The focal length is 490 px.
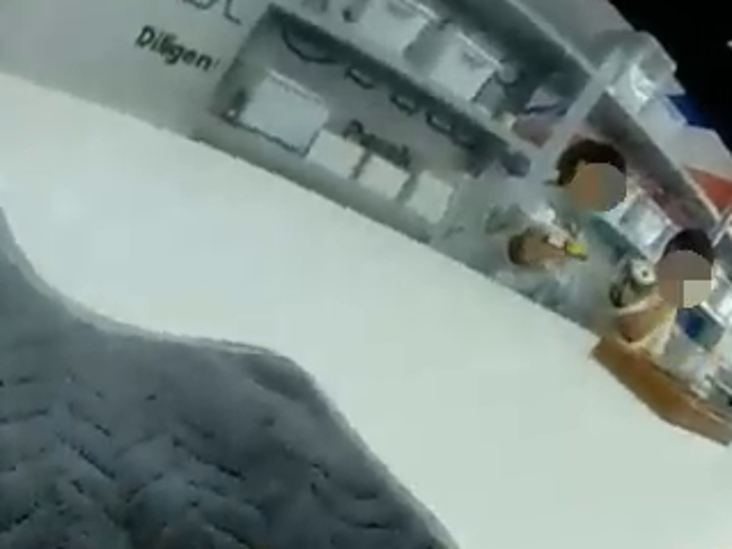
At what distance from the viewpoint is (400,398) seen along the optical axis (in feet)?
1.05

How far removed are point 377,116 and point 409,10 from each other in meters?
0.81

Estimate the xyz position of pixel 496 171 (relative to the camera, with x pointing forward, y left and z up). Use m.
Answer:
(2.841, -0.758, 0.642)

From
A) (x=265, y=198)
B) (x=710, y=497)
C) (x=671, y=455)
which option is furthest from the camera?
(x=265, y=198)

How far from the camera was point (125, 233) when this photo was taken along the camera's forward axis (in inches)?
13.84

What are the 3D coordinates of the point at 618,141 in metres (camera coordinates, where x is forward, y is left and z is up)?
(2.792, -1.559, 0.936)

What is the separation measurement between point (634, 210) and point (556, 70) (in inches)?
36.80

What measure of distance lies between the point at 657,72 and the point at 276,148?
78.59 inches

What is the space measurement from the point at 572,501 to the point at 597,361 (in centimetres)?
70.1

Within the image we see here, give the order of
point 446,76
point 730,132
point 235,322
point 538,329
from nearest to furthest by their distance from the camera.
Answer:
point 235,322
point 538,329
point 446,76
point 730,132

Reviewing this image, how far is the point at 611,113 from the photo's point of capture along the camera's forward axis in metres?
2.39

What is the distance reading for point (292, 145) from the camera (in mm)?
2183

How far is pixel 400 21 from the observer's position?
71.79 inches

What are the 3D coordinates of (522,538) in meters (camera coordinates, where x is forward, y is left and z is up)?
(0.224, -0.080, -0.141)

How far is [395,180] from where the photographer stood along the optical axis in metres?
2.36

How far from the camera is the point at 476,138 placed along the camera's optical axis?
8.881 ft

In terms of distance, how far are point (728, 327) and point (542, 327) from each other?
11.222ft

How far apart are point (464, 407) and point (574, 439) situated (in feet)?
0.45

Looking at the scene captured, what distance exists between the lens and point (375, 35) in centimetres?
184.6

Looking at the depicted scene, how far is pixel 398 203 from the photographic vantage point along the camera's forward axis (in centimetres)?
235.7

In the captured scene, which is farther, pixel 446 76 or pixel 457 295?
pixel 446 76

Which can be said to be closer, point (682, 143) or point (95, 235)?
point (95, 235)

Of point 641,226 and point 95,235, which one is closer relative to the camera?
point 95,235
